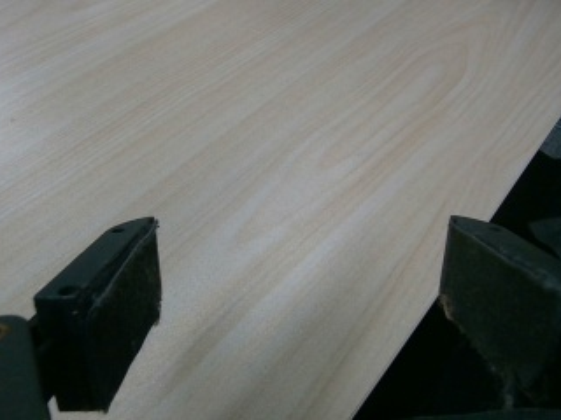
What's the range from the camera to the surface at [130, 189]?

roughly 15.2 centimetres

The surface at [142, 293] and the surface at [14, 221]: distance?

roughly 9.0 centimetres

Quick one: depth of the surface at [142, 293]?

roughly 8.5 centimetres

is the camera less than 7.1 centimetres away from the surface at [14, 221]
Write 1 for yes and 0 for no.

0

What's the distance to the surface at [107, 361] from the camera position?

roughly 6.9 centimetres

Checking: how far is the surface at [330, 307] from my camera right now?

roughly 13.2 centimetres

